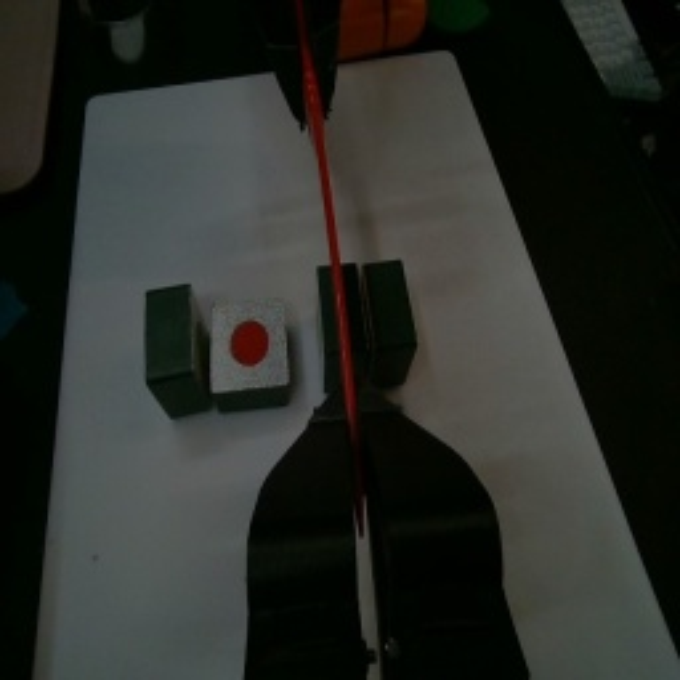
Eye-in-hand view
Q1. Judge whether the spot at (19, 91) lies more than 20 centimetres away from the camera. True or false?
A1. True.

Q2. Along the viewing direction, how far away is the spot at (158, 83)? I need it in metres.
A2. About 0.306 metres.

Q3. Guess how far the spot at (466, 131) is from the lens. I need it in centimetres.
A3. About 28.9 centimetres.

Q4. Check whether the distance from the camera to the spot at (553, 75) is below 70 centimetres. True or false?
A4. True.

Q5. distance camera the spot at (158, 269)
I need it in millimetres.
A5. About 246 millimetres.

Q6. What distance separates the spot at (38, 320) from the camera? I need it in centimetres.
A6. About 23.4 centimetres.

